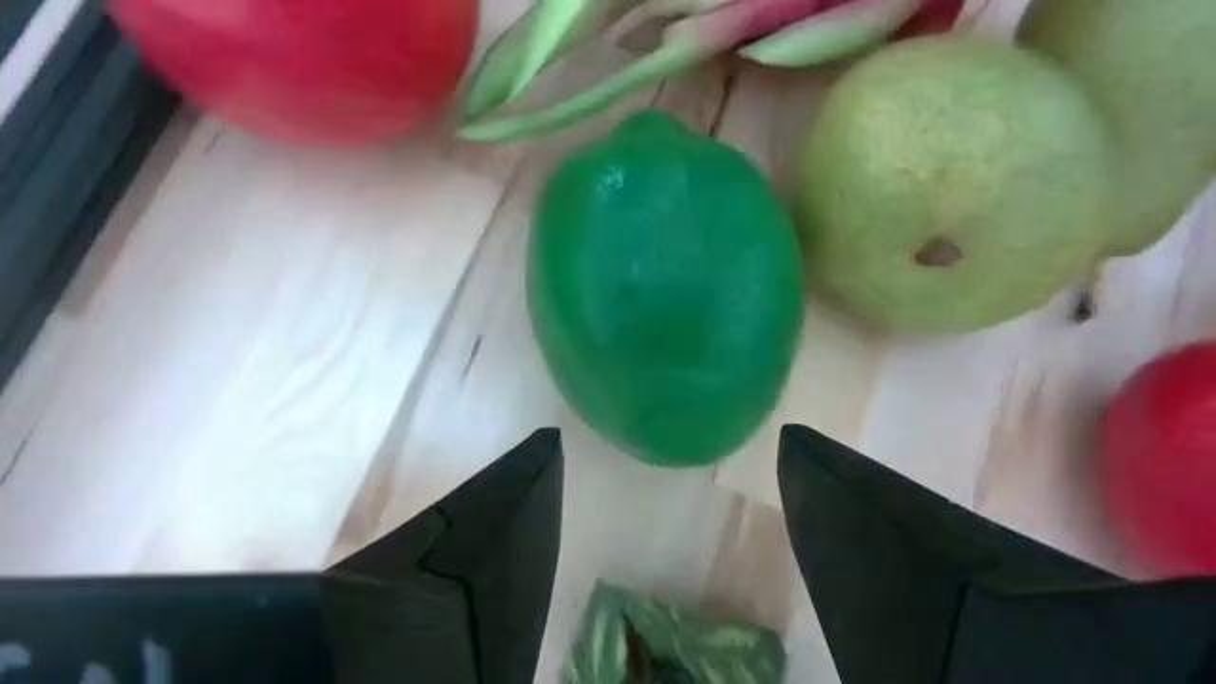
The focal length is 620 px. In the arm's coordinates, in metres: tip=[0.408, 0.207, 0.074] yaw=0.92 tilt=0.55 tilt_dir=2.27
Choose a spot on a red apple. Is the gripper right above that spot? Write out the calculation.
Red apple: at (331, 73)
Going straight down, the gripper lands at: (639, 457)
Offset right in the picture ≈ -0.070 m
Offset up in the picture ≈ 0.081 m
Picture right, in the arm's axes = (cos(yaw), sin(yaw)) = (cos(0.92), sin(0.92)) = (0.606, 0.796)
Picture up, in the arm's axes = (-sin(yaw), cos(yaw)) = (-0.796, 0.606)
Move = offset right * picture right + offset up * picture up = -0.070 * (0.606, 0.796) + 0.081 * (-0.796, 0.606) = (-0.107, -0.007) m
Target = tip + move = (0.408, 0.207) + (-0.107, -0.007) = (0.301, 0.200) m
Distance to move = sqrt((-0.107)^2 + (-0.007)^2) = 0.107 m
Lined up (within 0.02 m)? 0.107 >= 0.02, so no
